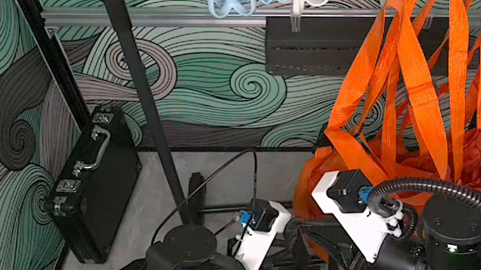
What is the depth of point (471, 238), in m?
0.347
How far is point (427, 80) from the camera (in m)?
0.659
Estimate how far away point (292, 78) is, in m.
1.120
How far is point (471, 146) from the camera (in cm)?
77.6
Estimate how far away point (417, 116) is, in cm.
67.4
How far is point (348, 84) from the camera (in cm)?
69.3
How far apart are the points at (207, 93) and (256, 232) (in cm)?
71.1
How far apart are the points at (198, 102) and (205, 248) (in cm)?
77.9
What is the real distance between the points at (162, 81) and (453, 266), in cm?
92.5
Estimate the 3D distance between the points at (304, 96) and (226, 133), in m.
0.244
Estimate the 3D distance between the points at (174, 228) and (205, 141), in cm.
79.1
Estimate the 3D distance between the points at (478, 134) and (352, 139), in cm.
20.8
